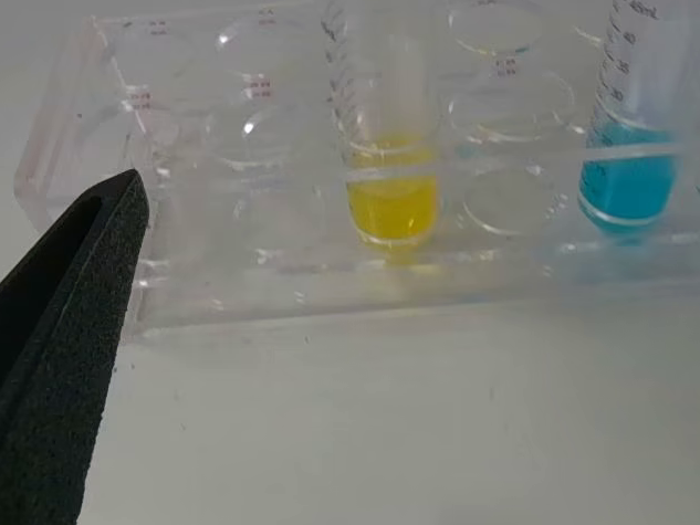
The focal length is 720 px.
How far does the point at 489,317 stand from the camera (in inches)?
9.67

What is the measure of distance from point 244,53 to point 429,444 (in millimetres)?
209

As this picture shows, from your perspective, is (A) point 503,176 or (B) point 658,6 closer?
(B) point 658,6

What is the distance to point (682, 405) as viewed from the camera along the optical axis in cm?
22.2

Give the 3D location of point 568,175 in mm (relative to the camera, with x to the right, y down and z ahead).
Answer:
(86, -34, 275)

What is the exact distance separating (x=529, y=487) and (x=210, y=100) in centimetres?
21.2

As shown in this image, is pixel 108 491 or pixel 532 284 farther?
pixel 532 284

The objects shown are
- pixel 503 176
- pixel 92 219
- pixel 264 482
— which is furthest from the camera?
pixel 503 176

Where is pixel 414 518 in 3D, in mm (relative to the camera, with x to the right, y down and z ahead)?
(19, 74, 211)

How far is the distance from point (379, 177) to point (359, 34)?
4.6cm

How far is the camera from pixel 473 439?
0.730ft

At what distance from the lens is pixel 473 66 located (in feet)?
1.046

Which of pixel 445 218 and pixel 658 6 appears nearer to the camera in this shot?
pixel 658 6

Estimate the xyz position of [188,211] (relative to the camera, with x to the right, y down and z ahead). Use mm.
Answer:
(-63, -20, 284)

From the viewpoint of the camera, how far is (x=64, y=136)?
316 millimetres

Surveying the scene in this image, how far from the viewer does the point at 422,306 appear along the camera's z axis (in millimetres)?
251

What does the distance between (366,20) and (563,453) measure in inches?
5.50

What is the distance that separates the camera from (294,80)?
0.325 metres

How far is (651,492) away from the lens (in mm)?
208

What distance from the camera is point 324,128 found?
30.4 cm

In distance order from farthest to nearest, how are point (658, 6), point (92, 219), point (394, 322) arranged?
point (394, 322), point (658, 6), point (92, 219)

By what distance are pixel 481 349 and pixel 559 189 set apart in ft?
0.246

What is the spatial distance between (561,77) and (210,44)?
168mm
